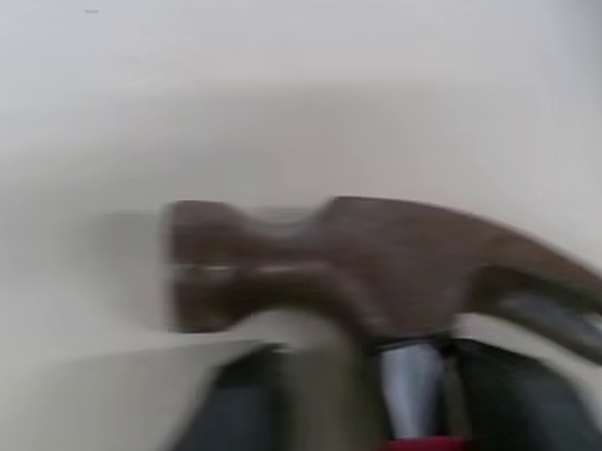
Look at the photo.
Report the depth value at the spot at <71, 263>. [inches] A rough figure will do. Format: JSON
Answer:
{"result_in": 4}
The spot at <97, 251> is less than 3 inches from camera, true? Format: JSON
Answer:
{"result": false}
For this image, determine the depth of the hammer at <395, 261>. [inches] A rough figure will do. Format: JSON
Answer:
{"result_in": 4}
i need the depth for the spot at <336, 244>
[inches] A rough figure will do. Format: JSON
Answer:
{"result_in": 4}
